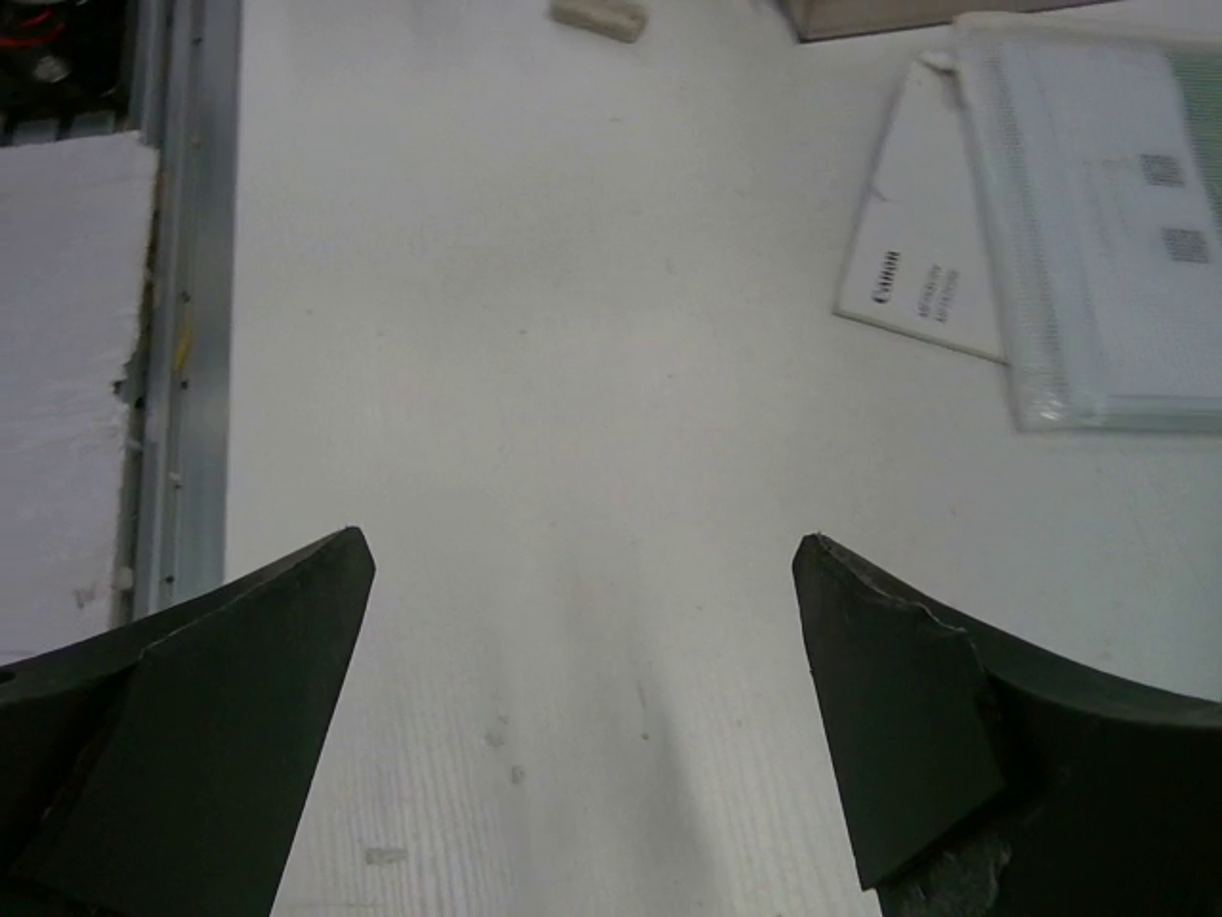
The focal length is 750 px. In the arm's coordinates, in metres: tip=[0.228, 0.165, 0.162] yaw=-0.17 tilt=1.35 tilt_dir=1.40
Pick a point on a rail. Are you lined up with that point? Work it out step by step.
Rail: pixel (182, 325)
Where the gripper would land, going straight down: (586, 688)
Gap right in the picture ≈ -0.208 m
Gap up in the picture ≈ 0.176 m
Picture right, in the arm's axes = (cos(yaw), sin(yaw)) = (cos(-0.17), sin(-0.17)) = (0.986, -0.169)
Picture up, in the arm's axes = (-sin(yaw), cos(yaw)) = (0.169, 0.986)
Move = gap right × picture right + gap up × picture up = -0.208 × (0.986, -0.169) + 0.176 × (0.169, 0.986) = (-0.175, 0.209) m
Goal = tip + move = (0.228, 0.165) + (-0.175, 0.209) = (0.053, 0.374) m
Distance to move = √((-0.175)² + 0.209²) = 0.273 m
Lined up (within 0.02 m)? 0.273 ≥ 0.02, so no
